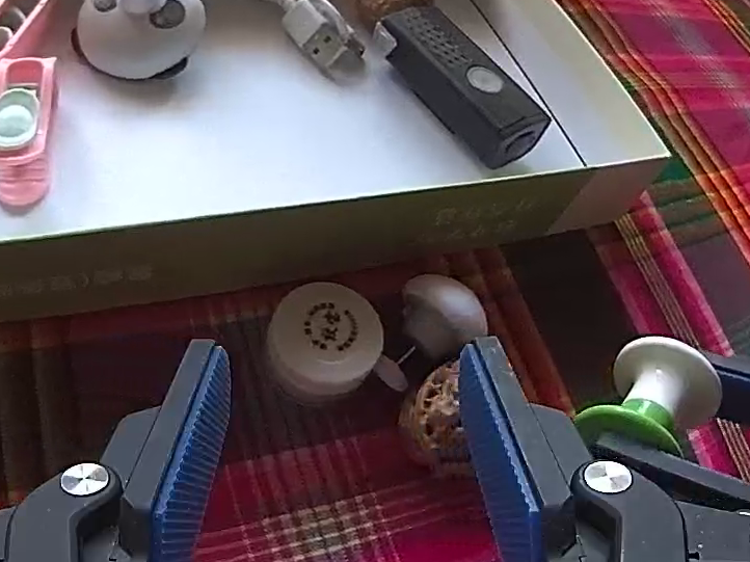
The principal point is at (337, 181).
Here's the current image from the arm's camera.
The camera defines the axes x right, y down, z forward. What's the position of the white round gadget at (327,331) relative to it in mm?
(-3, 32, 145)

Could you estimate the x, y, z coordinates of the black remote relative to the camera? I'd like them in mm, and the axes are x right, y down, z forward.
(33, -42, 208)

